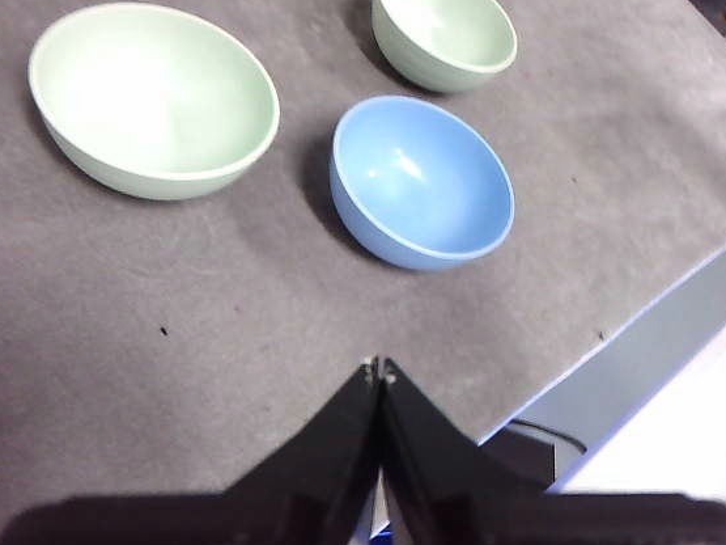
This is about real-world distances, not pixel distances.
Could you work out the distance between the spot at pixel (x=49, y=184) and the spot at pixel (x=514, y=271)?
roughly 32.9 cm

Could you work out the distance between the spot at pixel (x=213, y=60) and the spot at pixel (x=376, y=3)?
roughly 16.9 cm

Could you work out the distance between the spot at pixel (x=267, y=360) and the spot at pixel (x=148, y=153)?
roughly 15.7 cm

Can you tell how far the spot at pixel (x=21, y=106) is from the camera?
roughly 37.5 cm

Between the spot at pixel (x=376, y=3) and the spot at pixel (x=148, y=153), which is at greater depth?
the spot at pixel (x=376, y=3)

How far away does the spot at pixel (x=267, y=360) sit from the point where this was shot?
roughly 35.3 cm

How far into the scene is the spot at pixel (x=49, y=184), counting from the camera?
roughly 35.6 cm

Along the viewing direction, how far away is the spot at pixel (x=213, y=60)?
roughly 40.1 cm

